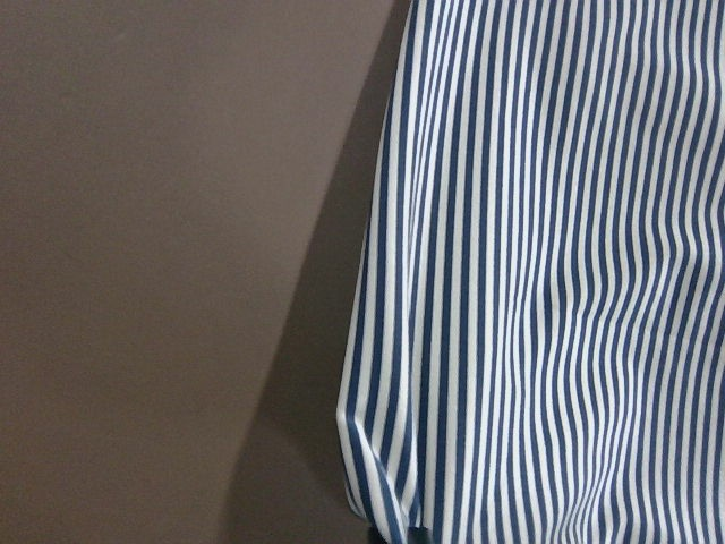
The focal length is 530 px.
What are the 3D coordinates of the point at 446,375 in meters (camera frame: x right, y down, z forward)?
(0.033, 0.040, 0.211)

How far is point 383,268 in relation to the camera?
20.6 cm

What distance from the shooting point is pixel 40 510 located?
20.3 centimetres

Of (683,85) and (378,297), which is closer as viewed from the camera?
(378,297)

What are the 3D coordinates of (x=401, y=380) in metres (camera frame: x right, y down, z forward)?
(0.014, 0.039, 0.196)

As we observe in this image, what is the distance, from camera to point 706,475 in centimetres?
23.0

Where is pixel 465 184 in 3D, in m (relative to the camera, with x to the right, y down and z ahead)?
(0.043, -0.039, 0.224)

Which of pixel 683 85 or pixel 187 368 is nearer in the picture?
pixel 187 368

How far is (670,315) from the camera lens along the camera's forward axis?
9.18 inches

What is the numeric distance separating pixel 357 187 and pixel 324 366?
76 mm

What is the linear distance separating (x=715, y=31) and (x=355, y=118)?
17.3 centimetres

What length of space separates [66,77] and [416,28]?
147 millimetres

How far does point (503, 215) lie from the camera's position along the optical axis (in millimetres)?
225

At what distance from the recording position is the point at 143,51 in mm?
218

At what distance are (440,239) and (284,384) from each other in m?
0.088

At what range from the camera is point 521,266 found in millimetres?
225

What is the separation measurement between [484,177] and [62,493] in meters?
0.212

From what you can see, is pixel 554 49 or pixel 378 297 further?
pixel 554 49

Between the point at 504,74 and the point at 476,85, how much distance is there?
14mm

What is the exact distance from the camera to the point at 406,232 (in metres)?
0.213

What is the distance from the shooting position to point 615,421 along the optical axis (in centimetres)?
22.6
